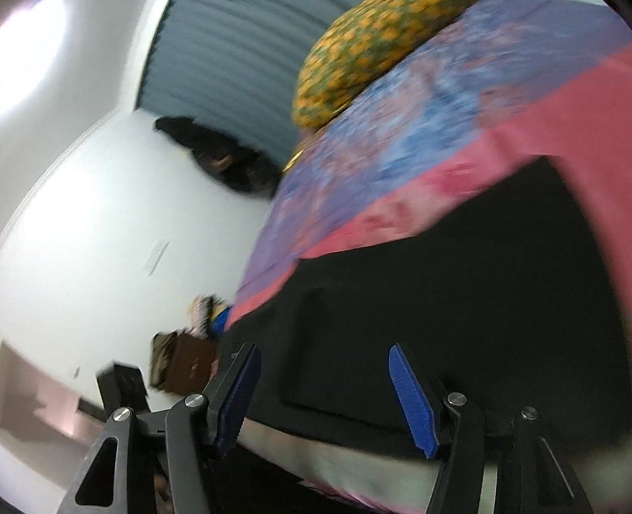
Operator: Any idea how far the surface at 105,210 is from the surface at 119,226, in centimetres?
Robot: 22
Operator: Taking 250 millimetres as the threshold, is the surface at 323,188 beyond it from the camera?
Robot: Yes.
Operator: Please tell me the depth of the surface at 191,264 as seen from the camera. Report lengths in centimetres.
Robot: 205
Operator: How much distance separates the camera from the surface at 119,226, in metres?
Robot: 1.75
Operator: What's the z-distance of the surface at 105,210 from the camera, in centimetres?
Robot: 170
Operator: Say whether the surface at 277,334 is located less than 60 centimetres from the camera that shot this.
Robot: Yes.
